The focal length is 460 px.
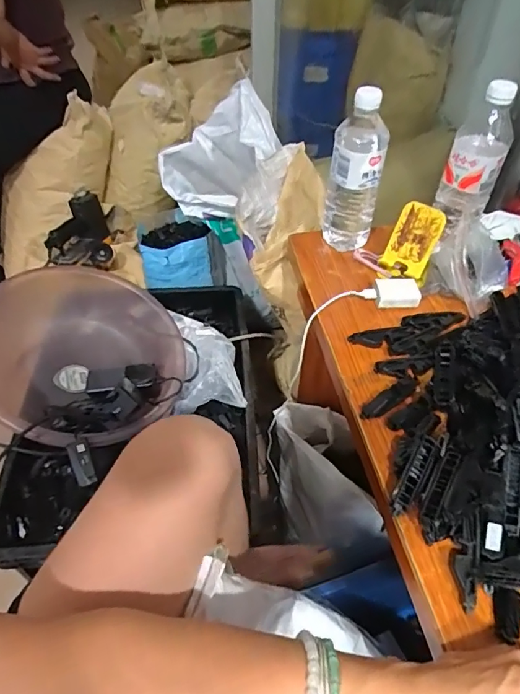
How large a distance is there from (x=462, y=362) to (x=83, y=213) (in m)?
1.144

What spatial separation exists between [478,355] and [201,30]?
1.661 metres

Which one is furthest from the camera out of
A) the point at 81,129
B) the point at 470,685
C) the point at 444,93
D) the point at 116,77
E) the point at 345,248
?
the point at 116,77

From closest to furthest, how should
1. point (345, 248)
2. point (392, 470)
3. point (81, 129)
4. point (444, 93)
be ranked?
point (392, 470)
point (345, 248)
point (81, 129)
point (444, 93)

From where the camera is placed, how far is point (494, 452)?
1.366 feet

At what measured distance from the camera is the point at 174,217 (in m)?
1.117

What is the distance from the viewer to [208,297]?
1.087m

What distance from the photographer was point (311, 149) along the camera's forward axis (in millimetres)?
1963

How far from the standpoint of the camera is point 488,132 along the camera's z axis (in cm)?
56.9

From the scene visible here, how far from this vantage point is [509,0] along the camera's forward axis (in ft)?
4.279

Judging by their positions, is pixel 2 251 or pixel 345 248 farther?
pixel 2 251

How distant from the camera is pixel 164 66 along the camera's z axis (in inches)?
56.56

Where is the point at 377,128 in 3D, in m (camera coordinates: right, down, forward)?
(0.147, -0.273, 0.574)

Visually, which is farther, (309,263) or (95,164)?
(95,164)

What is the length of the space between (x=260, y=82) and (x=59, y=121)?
0.548 metres

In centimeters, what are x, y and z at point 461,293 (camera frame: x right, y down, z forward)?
(25.0, -6.7, 57.0)

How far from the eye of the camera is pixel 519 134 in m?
1.387

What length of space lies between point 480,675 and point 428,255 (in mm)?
463

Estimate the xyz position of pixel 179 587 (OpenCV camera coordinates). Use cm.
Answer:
(-6.1, 18.1, 34.7)

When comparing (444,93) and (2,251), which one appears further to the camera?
(444,93)

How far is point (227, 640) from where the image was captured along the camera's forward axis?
0.290 m

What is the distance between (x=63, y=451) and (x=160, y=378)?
0.208 m

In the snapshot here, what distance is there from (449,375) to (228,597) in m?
0.301
